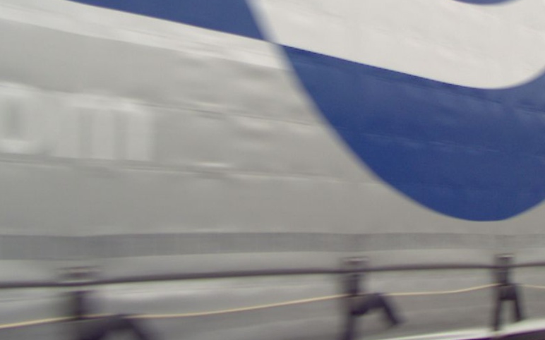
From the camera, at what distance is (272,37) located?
1956 millimetres

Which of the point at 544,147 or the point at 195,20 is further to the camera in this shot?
the point at 544,147

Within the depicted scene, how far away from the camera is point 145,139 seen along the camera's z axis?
170cm

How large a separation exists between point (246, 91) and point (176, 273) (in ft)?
1.67

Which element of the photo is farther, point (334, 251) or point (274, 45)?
point (334, 251)

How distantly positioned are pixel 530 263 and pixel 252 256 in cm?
126

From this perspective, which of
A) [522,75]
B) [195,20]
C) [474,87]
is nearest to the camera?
[195,20]

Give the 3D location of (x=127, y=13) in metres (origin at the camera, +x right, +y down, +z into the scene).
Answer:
(-0.33, -0.34, 1.69)

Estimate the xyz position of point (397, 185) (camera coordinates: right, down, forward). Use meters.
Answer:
(0.39, 0.05, 2.16)

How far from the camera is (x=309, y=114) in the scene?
1873mm

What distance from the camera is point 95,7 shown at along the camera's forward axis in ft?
5.42

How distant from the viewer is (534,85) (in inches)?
104

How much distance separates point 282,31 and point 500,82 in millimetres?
858

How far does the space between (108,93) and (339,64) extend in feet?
2.02

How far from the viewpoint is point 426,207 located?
2031 millimetres

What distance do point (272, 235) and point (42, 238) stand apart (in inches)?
29.1

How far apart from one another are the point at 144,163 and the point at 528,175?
151cm

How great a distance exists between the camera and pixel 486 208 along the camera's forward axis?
2.31m

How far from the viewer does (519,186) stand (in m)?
2.40

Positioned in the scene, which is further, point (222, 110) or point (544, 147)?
point (544, 147)

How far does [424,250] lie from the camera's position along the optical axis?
7.19 ft

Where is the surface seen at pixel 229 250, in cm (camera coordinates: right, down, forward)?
(-10, 19, 173)

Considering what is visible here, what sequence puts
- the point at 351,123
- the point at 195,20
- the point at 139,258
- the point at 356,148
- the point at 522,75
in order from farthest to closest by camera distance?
the point at 522,75
the point at 351,123
the point at 356,148
the point at 195,20
the point at 139,258
